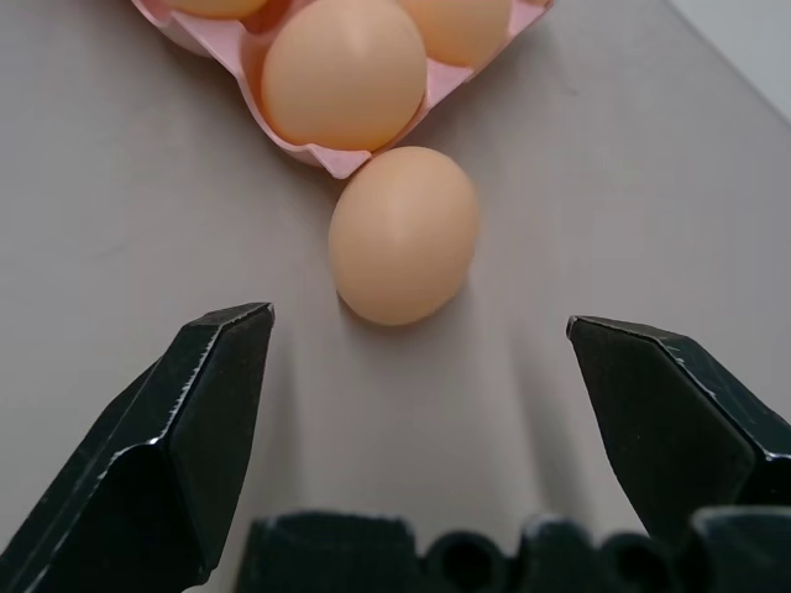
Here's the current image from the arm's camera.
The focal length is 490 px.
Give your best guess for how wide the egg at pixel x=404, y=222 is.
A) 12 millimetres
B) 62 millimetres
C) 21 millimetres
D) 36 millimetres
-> D
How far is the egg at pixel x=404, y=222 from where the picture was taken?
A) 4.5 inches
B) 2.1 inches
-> A
